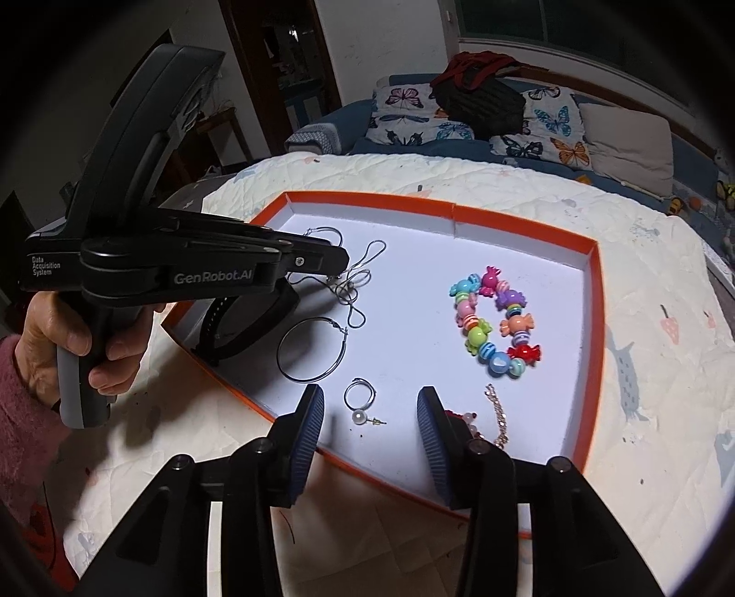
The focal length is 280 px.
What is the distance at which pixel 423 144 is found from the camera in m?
1.05

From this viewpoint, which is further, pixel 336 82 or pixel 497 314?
pixel 336 82

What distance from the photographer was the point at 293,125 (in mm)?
2057

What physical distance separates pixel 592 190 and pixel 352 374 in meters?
0.31

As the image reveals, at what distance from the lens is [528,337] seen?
12.5 centimetres

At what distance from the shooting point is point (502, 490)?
0.06 meters

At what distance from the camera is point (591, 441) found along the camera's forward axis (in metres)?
0.07

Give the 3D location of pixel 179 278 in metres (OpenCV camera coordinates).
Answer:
(-0.065, -0.014, 0.081)

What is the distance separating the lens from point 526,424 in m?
0.11

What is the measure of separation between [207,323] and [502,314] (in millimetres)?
190

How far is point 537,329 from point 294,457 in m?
0.13

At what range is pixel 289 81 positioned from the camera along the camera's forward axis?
1.91 m

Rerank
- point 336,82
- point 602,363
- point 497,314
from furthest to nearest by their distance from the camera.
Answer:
point 336,82
point 497,314
point 602,363

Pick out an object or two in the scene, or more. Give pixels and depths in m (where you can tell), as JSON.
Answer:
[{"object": "orange-rimmed white tray", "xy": [592, 294], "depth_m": 0.124}, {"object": "black wristband", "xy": [243, 321]}, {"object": "chain", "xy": [500, 415]}, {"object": "colourful candy bracelet", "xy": [494, 318]}, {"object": "thin silver necklace", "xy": [353, 285]}]

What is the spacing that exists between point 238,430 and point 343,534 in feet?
0.27

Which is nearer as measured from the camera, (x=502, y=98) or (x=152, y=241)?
(x=152, y=241)

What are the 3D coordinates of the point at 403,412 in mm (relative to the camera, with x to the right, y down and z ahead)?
(16, 44, 126)

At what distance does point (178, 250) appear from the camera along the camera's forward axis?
77 millimetres
